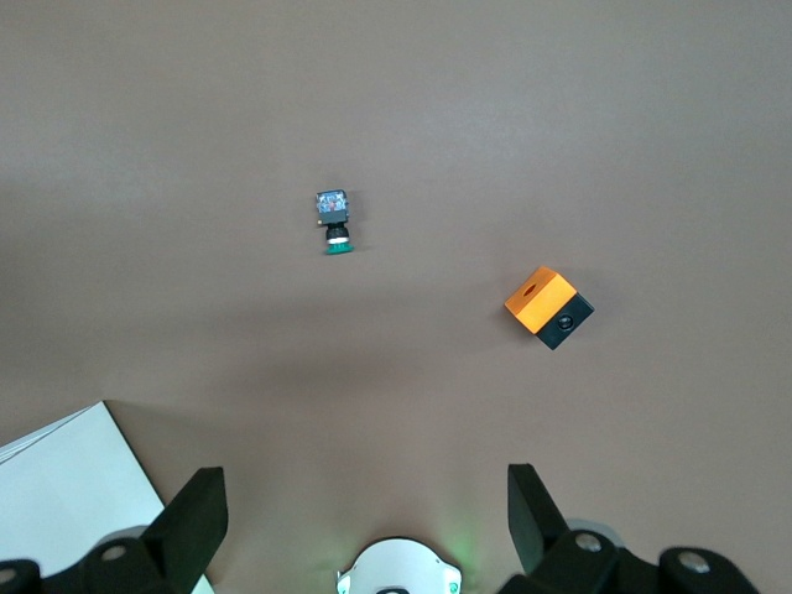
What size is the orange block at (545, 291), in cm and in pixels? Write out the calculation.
Real span ≈ 7.1 cm
Edges: (518, 319), (561, 276)
Span in the image = √((561 - 518)² + (319 - 276)²) = 61 px
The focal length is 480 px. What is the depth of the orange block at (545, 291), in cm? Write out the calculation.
Distance from the camera = focal length × real span / span in the image = 480 × 7.1 / 61 = 55.9 cm
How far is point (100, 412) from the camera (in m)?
0.672
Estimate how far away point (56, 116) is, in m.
0.611
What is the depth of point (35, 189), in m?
0.630
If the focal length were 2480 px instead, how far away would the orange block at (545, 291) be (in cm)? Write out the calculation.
Distance from the camera = focal length × real span / span in the image = 2480 × 7.1 / 61 = 288.7 cm
